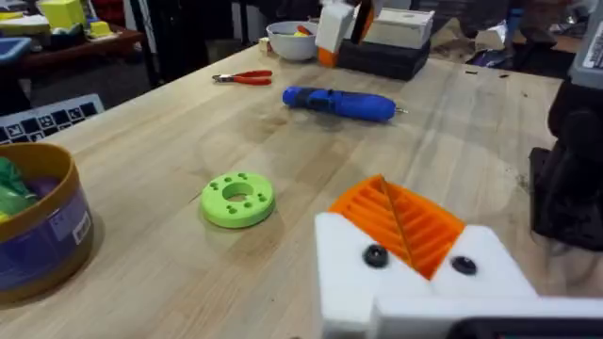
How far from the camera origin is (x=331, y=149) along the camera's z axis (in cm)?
53.8

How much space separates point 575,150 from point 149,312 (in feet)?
1.51

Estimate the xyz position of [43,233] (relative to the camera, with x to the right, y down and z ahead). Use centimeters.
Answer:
(-21.9, 5.2, 29.5)

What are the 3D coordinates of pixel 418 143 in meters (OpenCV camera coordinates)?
(0.195, -0.048, 0.557)

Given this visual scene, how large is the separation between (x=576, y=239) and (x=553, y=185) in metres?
0.07

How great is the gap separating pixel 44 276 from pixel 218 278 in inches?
6.08

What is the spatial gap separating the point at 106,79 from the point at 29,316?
345.6cm

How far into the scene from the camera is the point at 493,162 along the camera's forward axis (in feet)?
1.69

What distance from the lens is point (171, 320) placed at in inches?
12.03

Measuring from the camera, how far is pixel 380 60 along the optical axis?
78.4cm

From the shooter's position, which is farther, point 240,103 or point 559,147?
point 240,103

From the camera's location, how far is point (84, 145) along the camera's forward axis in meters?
0.54

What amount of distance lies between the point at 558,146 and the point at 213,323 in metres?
0.44

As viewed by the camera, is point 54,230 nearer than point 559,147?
Yes

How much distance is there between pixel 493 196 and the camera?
1.478 ft

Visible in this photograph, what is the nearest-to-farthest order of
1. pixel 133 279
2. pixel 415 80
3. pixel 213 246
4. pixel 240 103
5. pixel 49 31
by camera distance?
pixel 133 279, pixel 213 246, pixel 240 103, pixel 415 80, pixel 49 31

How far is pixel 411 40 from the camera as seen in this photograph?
771 mm

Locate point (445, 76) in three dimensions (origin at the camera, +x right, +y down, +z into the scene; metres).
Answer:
(0.342, -0.225, 0.802)

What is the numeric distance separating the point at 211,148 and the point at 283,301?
296 millimetres

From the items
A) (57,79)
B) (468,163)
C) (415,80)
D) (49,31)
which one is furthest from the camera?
(57,79)

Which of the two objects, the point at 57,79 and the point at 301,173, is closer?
the point at 301,173

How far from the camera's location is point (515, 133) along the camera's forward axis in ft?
1.93

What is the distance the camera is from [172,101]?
68.2 cm
